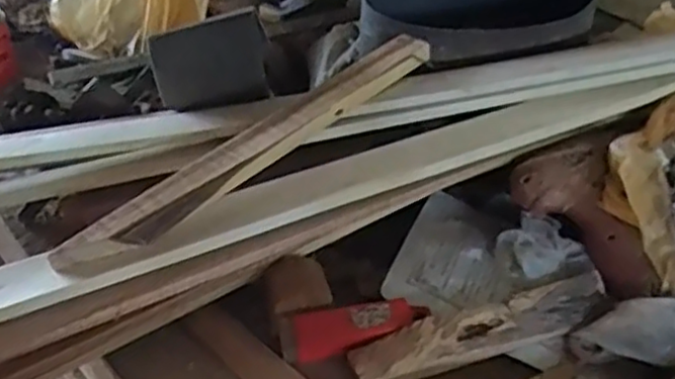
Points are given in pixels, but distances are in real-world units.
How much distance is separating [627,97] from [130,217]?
0.455m

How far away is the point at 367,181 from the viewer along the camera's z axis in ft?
1.944

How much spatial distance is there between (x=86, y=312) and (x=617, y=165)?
0.434 metres

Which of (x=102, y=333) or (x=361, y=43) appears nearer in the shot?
(x=102, y=333)

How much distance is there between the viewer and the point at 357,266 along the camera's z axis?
64.4 centimetres

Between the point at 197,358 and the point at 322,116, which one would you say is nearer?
the point at 197,358

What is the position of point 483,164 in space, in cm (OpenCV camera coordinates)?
(12.6, -2.2, 63.3)

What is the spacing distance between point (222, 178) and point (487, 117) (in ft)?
0.816

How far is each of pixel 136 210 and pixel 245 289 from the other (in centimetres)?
11.3

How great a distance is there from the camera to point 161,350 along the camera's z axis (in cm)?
57.3

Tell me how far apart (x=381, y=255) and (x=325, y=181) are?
100mm

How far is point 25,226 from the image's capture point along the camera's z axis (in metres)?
0.704

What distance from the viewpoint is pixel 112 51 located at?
929 mm

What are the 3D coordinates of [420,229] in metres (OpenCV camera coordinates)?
(0.073, 0.036, 0.636)

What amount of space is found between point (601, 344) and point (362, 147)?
0.251m

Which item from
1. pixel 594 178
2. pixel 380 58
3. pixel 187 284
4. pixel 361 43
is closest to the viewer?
pixel 187 284

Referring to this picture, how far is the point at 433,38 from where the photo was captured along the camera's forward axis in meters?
0.738

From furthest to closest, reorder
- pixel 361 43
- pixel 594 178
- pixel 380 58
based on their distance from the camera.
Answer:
pixel 361 43 > pixel 380 58 > pixel 594 178

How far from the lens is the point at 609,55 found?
0.704 m

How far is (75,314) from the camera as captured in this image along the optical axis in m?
0.512

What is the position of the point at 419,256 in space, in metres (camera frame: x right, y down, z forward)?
(0.070, 0.057, 0.616)

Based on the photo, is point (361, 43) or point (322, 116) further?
point (361, 43)

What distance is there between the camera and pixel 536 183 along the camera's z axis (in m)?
0.615
